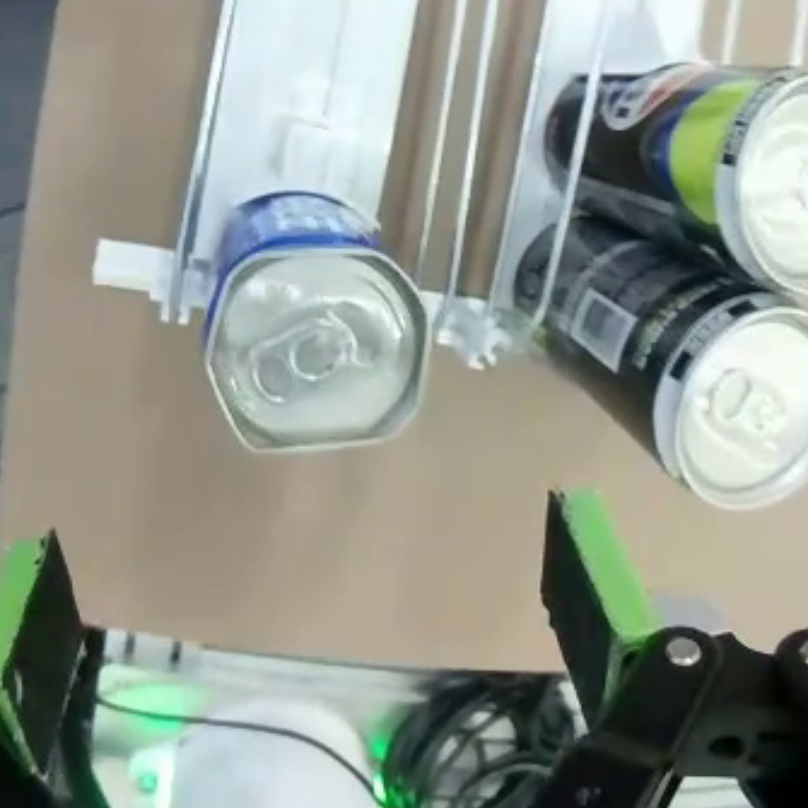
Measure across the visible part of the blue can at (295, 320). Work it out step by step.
Real span ≈ 4.7 cm
Edges: (208, 320), (425, 320)
Span in pixels = 425 - 208 = 217 px
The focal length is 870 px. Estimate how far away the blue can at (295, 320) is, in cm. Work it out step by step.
Depth = focal length * real span / span in pixels = 870 * 4.7 / 217 = 18.8 cm
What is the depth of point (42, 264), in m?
0.328
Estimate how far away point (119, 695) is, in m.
0.515
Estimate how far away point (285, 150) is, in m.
0.315
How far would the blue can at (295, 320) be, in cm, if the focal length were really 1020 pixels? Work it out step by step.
Depth = focal length * real span / span in pixels = 1020 * 4.7 / 217 = 22.1 cm
